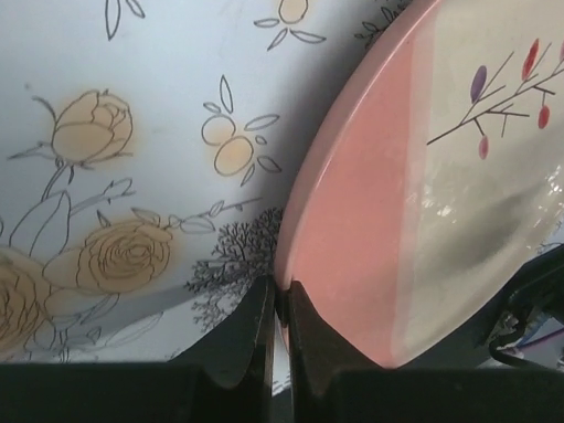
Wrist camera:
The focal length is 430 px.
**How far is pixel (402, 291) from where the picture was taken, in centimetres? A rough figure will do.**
24 centimetres

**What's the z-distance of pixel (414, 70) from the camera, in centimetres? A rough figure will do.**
15 centimetres

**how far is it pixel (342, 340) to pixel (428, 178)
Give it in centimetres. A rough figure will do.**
12 centimetres

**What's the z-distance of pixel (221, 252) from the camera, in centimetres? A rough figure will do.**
14 centimetres

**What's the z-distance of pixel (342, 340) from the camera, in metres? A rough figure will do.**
0.09 metres

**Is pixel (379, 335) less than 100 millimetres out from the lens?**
no

